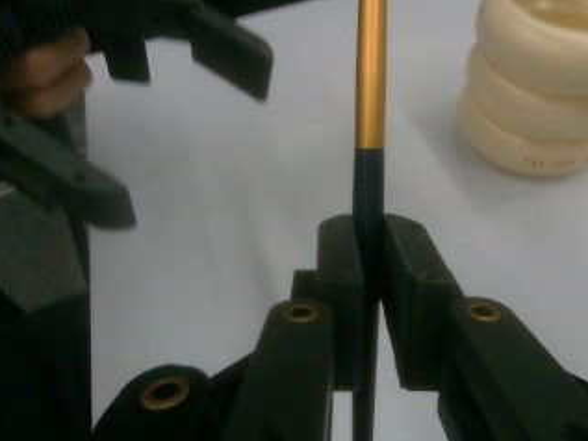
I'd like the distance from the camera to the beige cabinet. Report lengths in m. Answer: can't see any beige cabinet
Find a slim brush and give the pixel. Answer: x=370, y=82
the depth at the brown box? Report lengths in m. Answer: can't see any brown box
